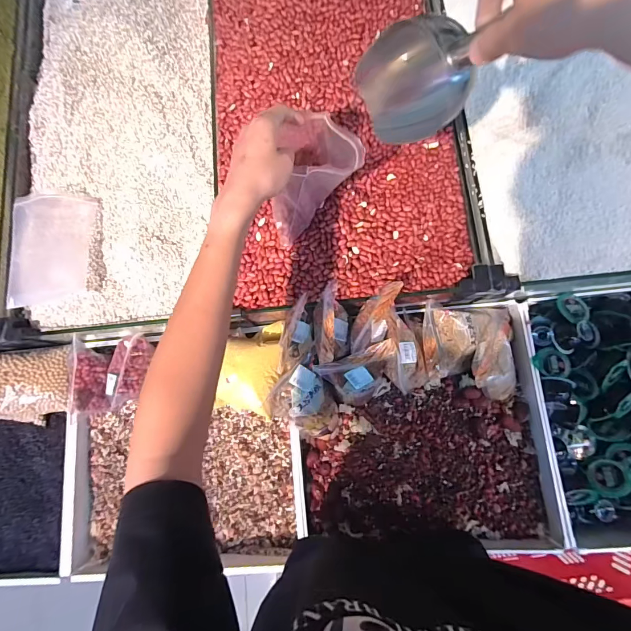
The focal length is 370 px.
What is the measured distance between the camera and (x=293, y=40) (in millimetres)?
630

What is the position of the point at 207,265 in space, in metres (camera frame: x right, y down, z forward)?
(-0.097, -0.045, 0.324)

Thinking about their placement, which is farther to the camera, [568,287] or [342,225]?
[568,287]

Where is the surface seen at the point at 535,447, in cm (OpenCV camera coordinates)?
(37.9, 22.8, 64.8)

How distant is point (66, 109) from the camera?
67.2 centimetres

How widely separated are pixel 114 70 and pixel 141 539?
83.4 centimetres

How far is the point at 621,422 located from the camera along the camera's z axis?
64.2 centimetres

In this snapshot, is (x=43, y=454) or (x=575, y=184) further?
(x=43, y=454)

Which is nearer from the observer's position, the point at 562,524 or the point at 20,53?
the point at 562,524

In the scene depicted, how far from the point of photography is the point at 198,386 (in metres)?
0.301

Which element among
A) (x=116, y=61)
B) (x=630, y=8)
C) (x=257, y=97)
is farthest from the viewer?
(x=116, y=61)

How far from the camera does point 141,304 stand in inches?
24.71

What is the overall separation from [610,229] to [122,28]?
3.014 feet

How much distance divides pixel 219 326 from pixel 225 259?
0.199ft

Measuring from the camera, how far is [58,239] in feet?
2.124

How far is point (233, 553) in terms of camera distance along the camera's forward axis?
0.684m

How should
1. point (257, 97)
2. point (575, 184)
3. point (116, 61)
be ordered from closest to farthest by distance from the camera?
point (575, 184) < point (257, 97) < point (116, 61)

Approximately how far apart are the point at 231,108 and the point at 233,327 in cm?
39.2

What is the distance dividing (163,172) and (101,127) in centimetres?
14.0

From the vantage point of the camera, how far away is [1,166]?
685mm

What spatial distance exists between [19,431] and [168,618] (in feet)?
2.240

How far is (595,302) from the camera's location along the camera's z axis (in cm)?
66.3

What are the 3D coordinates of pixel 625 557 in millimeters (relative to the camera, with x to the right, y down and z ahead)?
(854, 666, 1043)
